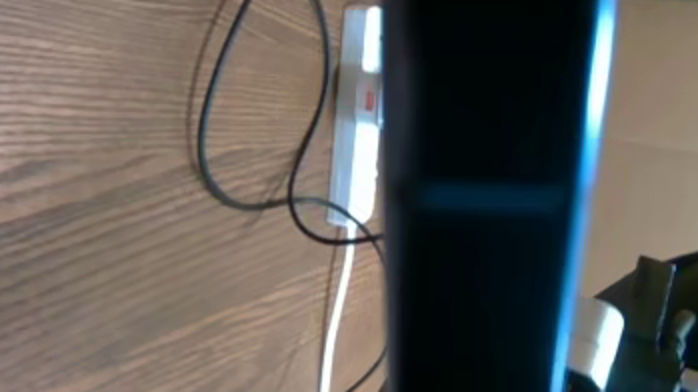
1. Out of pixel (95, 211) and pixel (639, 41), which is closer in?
pixel (95, 211)
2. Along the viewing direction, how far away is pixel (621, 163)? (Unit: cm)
roughly 92.6 cm
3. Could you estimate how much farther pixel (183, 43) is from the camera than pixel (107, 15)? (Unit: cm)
roughly 5.5 cm
